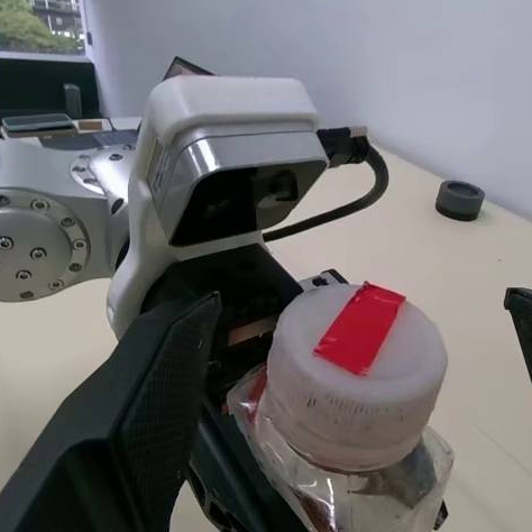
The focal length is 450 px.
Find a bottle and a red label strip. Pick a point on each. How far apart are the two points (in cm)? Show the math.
Bottle: pixel (341, 439), depth: about 9.0 cm
Red label strip: pixel (356, 335), depth: about 9.5 cm
Gap across the image: about 2.1 cm
Depth gap = 9.5 - 9.0 = 0.5 cm
Total distance = sqrt(gap across the image^2 + depth gap^2) = sqrt(2.1^2 + 0.5^2) = 2.2 cm
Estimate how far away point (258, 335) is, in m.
0.149
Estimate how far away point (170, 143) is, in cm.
11.1
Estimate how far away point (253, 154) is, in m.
0.112
